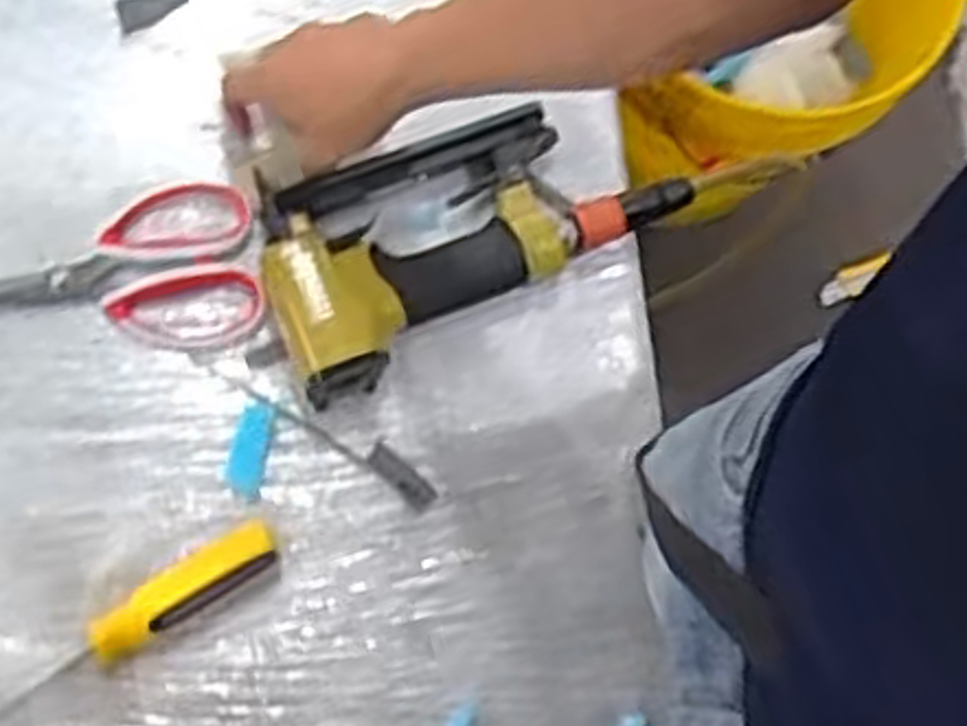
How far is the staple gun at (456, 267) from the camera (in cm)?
80.2
